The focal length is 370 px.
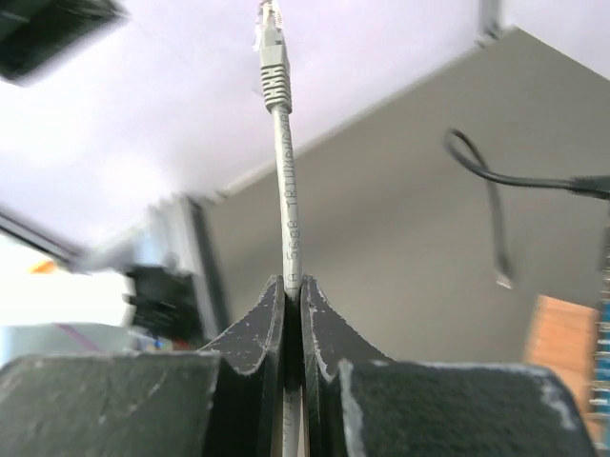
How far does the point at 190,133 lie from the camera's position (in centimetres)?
73.1

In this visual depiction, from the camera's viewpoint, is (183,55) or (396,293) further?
(183,55)

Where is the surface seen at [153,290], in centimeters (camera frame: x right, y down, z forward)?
(-21.6, 8.5, 53.2)

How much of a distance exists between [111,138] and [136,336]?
14.28 inches

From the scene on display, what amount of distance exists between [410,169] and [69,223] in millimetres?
703

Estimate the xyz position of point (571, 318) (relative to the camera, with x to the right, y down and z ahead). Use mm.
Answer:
(309, 101, 428)

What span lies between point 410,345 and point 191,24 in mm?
584

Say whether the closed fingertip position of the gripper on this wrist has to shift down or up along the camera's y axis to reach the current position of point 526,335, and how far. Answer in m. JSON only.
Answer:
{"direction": "down", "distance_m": 0.104}

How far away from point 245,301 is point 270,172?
26.8 cm

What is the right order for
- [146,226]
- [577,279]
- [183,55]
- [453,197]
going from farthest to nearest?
[146,226]
[183,55]
[453,197]
[577,279]

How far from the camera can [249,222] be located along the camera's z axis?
2.298ft

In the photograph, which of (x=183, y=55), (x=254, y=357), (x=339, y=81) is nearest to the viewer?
(x=254, y=357)

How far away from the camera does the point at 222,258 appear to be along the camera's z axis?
68.0cm

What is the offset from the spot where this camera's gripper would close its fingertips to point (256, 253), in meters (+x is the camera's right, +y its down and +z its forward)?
(-0.081, 0.018, 0.508)

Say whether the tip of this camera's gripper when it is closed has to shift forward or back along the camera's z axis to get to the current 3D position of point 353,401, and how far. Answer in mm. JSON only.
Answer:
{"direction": "back", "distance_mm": 117}

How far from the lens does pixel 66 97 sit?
0.605m

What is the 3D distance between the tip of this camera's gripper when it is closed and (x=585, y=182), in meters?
0.208

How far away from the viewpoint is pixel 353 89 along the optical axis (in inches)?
30.50

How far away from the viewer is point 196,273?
2.213 feet

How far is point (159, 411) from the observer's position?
3.1 centimetres

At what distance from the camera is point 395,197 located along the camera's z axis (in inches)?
24.02

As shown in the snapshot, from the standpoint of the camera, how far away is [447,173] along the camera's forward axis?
0.595 m

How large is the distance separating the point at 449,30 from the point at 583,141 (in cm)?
36.3

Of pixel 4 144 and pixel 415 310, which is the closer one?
pixel 415 310

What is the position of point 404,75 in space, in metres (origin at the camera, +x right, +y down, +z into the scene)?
(0.213, -0.333, 0.792)

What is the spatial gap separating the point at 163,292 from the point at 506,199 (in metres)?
0.515
